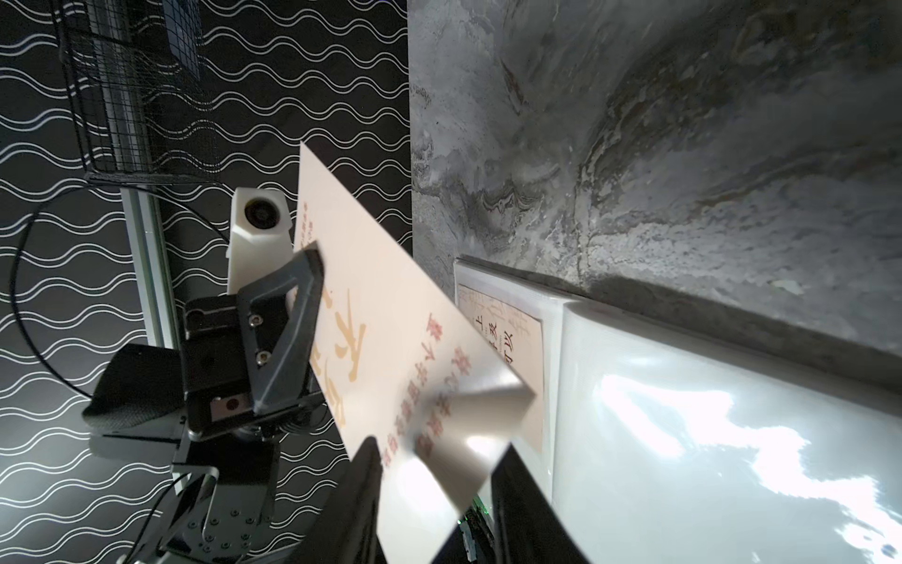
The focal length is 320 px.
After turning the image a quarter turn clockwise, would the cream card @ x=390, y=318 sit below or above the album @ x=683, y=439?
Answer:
above
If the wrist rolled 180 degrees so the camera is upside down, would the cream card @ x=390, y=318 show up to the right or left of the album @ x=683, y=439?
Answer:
right
